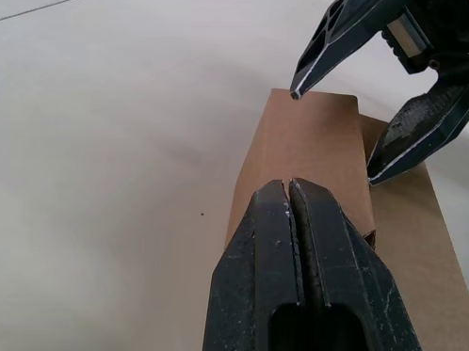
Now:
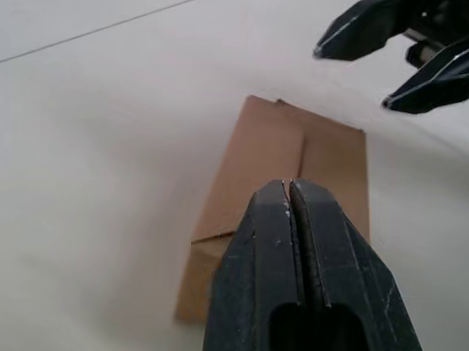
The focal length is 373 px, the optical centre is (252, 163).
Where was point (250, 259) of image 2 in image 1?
on the gripper
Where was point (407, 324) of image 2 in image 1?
on the gripper
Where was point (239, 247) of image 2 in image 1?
on the gripper
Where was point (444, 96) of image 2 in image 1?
moved
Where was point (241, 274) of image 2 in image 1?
on the gripper
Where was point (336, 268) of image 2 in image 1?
on the gripper
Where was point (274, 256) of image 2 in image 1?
on the gripper
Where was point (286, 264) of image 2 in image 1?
on the gripper
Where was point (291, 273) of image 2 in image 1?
on the gripper
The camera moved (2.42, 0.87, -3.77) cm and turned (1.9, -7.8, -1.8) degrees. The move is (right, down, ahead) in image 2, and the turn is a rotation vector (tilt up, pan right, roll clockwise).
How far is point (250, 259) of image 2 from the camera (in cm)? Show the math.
In image 1: it moves with the camera, so can't triangulate
Depth by eye ~ 6.5 cm
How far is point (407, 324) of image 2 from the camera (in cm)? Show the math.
In image 1: it moves with the camera, so can't triangulate
Depth by eye ~ 5.7 cm
